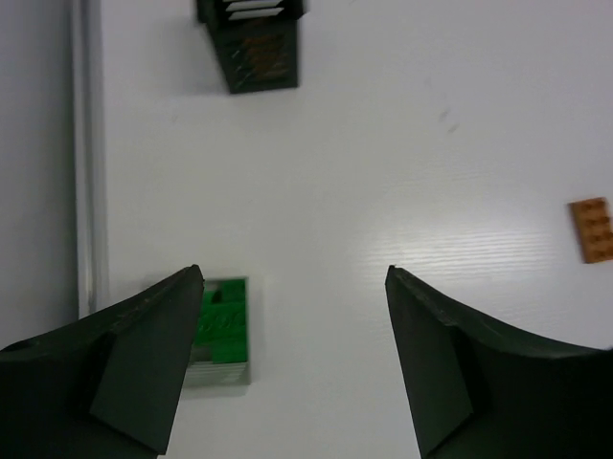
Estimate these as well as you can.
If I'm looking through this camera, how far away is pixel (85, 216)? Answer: Pixel (85, 216) sits about 0.369 metres away.
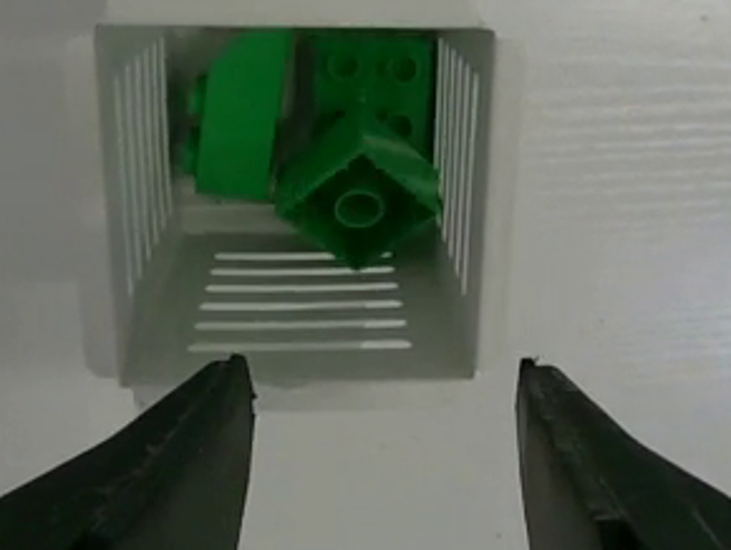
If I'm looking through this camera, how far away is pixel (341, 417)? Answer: Pixel (341, 417) sits about 0.329 metres away.
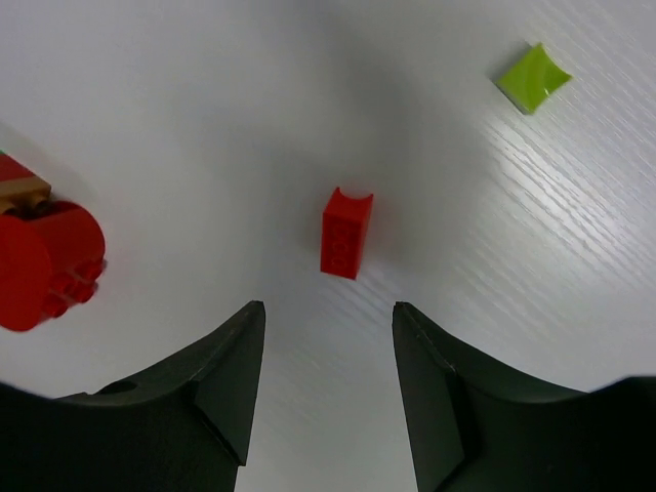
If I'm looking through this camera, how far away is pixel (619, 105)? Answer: Pixel (619, 105) sits about 0.134 metres away.
